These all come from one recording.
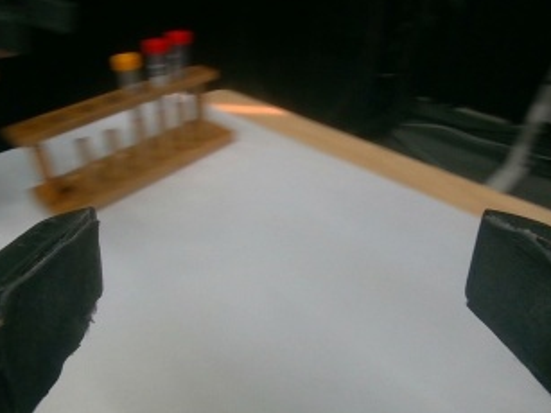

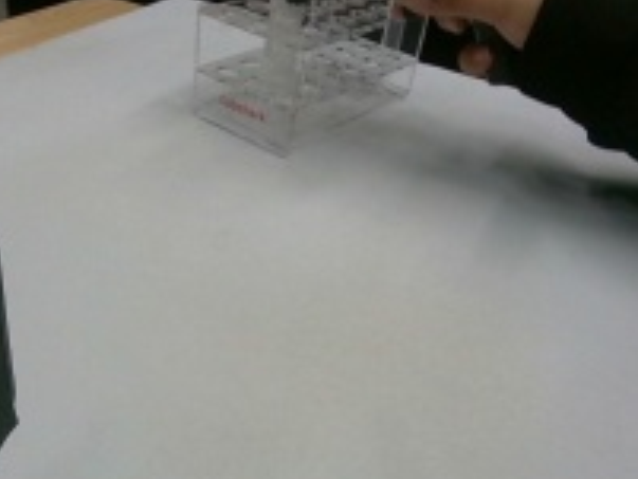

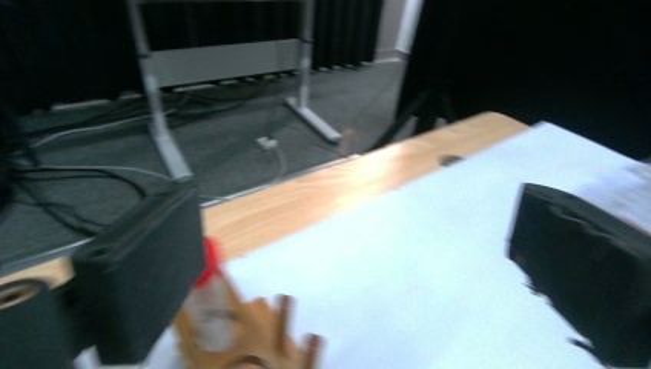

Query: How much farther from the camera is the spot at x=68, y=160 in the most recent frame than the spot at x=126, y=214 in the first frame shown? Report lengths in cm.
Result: 100.7
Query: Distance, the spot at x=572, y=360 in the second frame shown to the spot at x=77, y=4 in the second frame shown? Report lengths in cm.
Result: 57.4
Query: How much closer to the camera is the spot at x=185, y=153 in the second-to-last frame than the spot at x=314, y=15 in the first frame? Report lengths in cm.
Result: 103.7
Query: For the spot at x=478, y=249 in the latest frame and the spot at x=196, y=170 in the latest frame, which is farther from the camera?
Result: spot at x=196, y=170 in the latest frame
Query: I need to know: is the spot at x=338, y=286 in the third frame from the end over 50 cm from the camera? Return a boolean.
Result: false
